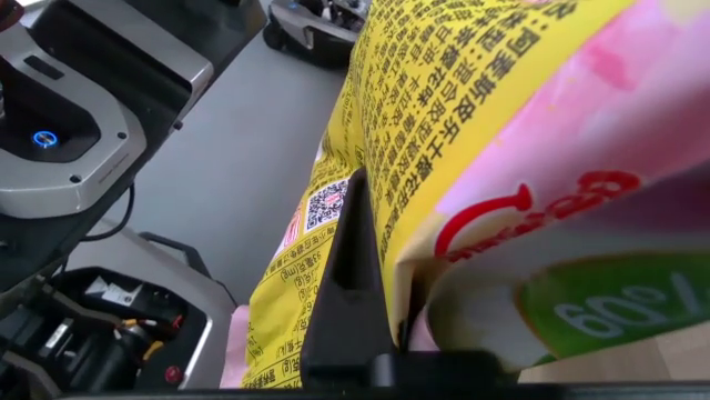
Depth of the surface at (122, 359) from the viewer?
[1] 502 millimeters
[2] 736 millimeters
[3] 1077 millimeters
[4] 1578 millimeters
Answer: [2] 736 millimeters
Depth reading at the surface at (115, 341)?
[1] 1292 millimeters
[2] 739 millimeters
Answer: [2] 739 millimeters
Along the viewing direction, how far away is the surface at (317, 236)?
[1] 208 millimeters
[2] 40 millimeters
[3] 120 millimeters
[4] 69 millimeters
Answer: [3] 120 millimeters
